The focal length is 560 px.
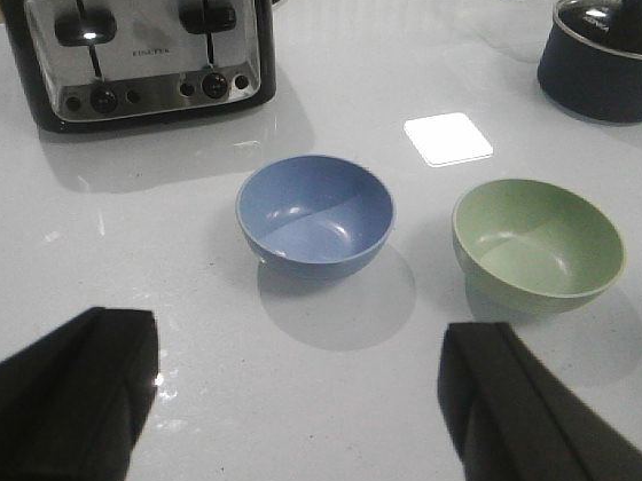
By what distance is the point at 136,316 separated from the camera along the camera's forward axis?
0.352 ft

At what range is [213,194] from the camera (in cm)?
56.2

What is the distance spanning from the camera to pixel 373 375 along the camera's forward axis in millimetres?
429

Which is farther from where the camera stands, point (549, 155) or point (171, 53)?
point (549, 155)

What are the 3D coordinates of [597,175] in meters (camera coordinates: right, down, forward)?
(0.292, -0.069, 0.604)

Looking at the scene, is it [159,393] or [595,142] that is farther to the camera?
[595,142]

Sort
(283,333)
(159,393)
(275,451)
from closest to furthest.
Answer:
(275,451) → (159,393) → (283,333)

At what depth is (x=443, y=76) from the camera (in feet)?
2.417

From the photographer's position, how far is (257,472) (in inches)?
14.80

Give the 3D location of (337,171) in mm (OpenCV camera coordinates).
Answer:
(16, -65, 524)

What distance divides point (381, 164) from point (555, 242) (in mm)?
192

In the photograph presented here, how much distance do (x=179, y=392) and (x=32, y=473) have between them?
356 mm

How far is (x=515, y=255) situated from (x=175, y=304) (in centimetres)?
30.4

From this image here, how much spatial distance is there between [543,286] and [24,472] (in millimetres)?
478

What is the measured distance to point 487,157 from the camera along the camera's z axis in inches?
24.44

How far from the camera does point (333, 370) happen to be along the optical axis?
1.410 ft

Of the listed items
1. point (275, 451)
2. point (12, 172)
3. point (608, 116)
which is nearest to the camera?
point (275, 451)

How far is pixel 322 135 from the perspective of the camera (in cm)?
63.8

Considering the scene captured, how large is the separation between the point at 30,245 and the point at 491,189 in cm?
41.5

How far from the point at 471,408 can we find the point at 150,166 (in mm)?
544

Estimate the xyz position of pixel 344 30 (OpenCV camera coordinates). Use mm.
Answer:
(34, -307, 815)

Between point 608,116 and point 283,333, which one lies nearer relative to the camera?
point 283,333

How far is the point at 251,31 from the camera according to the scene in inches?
23.08
